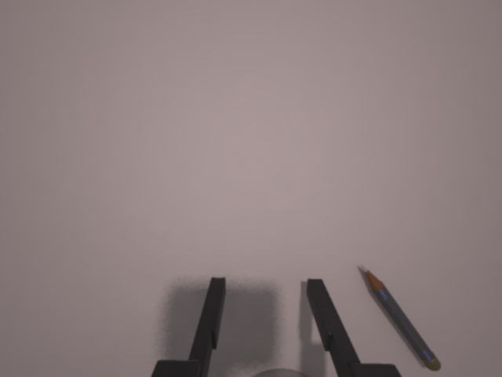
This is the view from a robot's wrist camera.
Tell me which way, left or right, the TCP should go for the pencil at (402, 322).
right
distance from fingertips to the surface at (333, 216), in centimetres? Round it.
7 cm
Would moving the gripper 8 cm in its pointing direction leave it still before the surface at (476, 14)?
yes
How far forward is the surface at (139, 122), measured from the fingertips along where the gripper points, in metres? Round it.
0.03 m
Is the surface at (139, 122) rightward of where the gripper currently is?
no
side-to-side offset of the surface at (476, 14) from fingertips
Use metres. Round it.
0.20 m right
